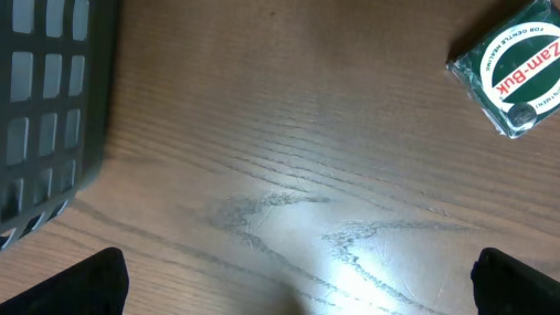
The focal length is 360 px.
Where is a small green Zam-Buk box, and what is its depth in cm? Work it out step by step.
Pixel: (526, 71)
Endpoints: (496, 29), (556, 110)
Apparent size = √((556 - 496)² + (110 - 29)²) = 101 px
Actual size ≈ 6.1 cm
Depth = focal length · actual size / apparent size = 360 · 6.1 / 101 = 21.7 cm
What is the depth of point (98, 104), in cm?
27.5
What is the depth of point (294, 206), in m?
0.282
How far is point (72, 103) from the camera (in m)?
0.238
